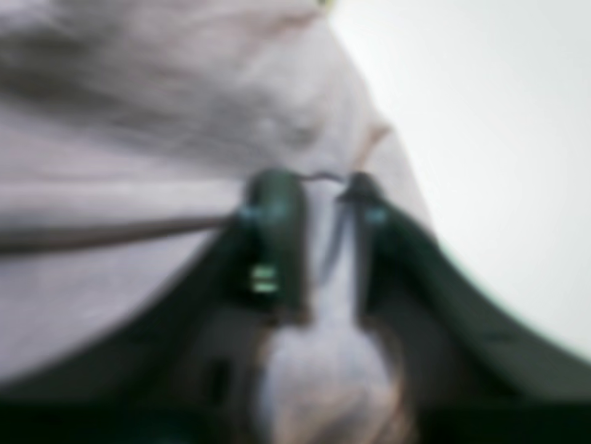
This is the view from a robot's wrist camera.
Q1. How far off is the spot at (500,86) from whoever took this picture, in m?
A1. Roughly 0.112 m.

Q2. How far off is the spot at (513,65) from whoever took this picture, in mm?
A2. Close to 112 mm.

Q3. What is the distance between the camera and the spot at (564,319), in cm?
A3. Maybe 11.8 cm.

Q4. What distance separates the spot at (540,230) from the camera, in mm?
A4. Estimated at 115 mm.

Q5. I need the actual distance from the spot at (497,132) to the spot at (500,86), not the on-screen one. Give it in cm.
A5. It comes to 1.6 cm.

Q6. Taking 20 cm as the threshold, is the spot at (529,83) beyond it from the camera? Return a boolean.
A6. false

